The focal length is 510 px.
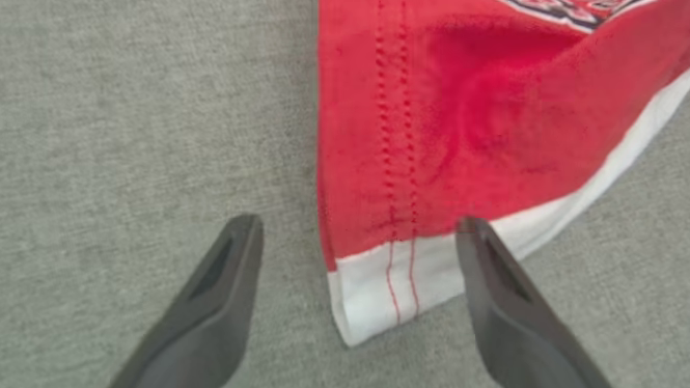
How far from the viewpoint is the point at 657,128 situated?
0.149 m

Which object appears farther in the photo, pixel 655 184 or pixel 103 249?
pixel 655 184

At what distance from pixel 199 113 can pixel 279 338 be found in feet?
0.203

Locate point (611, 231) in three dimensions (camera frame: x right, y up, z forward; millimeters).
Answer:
(77, -11, 141)

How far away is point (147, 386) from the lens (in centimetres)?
6.6

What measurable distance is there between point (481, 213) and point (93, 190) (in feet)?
0.303

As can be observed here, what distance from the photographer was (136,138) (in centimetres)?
13.1

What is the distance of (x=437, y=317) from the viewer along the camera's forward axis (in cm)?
12.4

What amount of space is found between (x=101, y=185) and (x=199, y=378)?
7.0 cm

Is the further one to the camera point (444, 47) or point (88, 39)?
point (88, 39)

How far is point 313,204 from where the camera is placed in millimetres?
131

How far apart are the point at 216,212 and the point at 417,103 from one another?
0.182ft

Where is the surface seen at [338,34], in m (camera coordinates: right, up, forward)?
(-0.001, 0.036, 0.114)

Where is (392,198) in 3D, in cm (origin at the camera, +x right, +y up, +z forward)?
(1.1, -0.1, 11.0)

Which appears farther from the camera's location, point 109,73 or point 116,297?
point 109,73

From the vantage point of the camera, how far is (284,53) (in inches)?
5.80

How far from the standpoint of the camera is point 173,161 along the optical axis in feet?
0.425

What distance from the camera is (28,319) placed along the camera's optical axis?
0.366ft

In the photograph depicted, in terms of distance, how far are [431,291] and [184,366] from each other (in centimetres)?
6.5

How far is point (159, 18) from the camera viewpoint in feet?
0.479

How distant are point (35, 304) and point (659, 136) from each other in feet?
0.590
